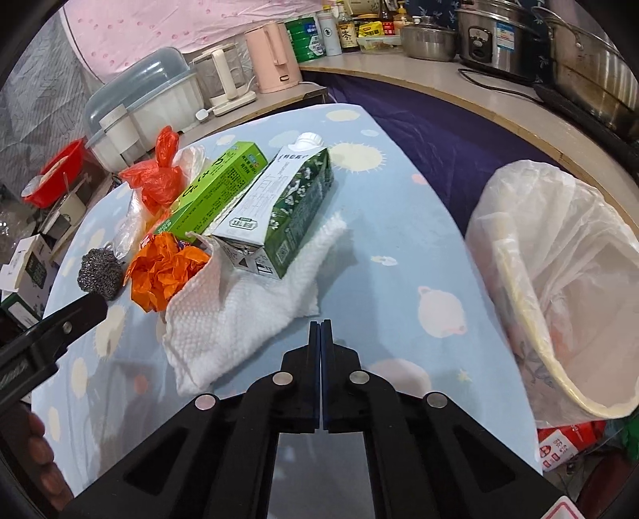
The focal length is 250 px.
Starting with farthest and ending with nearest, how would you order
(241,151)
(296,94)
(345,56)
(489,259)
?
1. (345,56)
2. (296,94)
3. (241,151)
4. (489,259)

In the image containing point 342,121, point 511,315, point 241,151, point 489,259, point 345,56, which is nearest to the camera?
point 511,315

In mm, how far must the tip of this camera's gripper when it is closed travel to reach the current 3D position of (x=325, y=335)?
25

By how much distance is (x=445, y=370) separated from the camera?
0.13 metres

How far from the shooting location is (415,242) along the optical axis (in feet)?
0.60

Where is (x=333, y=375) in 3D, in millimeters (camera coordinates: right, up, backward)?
(4, -38, -82)

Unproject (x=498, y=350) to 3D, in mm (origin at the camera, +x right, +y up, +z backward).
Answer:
(117, -54, -126)

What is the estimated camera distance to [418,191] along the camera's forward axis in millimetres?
217

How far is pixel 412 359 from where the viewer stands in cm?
13.6

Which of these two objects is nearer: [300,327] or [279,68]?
[300,327]

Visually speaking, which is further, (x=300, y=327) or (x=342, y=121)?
(x=342, y=121)

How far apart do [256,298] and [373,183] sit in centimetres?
15.6

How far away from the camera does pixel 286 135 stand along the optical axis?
308 millimetres

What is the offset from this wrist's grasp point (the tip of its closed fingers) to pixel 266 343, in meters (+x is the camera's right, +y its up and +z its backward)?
(-0.037, -0.013, -0.025)

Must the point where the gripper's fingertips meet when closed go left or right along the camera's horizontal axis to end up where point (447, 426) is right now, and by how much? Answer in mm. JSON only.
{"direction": "right", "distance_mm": 34}

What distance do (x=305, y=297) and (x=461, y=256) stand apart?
0.12m

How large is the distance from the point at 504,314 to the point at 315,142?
207mm

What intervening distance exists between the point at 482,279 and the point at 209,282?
0.19 m

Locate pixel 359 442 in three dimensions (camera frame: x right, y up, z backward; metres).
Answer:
(0.021, -0.098, -0.113)

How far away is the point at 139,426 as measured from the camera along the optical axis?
0.412ft

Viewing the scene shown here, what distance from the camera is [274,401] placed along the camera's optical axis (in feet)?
0.22

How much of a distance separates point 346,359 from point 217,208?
0.18 meters

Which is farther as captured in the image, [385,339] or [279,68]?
[279,68]

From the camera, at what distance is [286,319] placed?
0.15 metres

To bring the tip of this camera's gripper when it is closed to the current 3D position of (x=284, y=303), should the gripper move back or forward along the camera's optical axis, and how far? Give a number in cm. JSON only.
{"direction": "forward", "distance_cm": 2.5}

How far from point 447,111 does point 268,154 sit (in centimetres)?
36.8

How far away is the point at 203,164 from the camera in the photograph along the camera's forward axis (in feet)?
0.76
